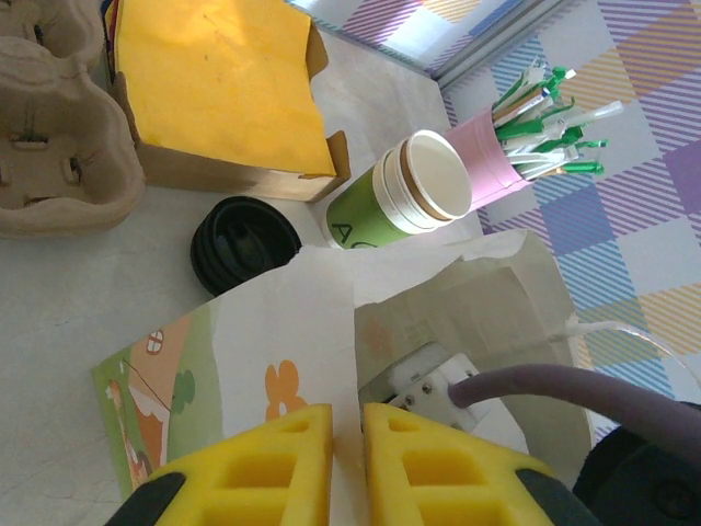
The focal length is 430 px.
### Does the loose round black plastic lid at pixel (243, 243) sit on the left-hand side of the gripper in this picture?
Yes

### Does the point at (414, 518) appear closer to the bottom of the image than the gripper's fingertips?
Yes.

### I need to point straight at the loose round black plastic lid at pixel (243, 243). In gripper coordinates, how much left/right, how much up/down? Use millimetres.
It's 86 mm left and 72 mm down.

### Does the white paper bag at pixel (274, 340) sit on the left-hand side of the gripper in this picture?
Yes

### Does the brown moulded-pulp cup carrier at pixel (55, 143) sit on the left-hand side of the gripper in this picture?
Yes

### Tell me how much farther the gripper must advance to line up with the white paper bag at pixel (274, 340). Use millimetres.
Around 39 mm forward.

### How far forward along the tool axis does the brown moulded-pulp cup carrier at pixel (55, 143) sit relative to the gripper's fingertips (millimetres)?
237 mm in the pointing direction.

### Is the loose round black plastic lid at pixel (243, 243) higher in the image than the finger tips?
Yes.

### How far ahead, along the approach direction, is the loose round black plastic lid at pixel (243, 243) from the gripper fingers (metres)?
Around 0.269 m forward.

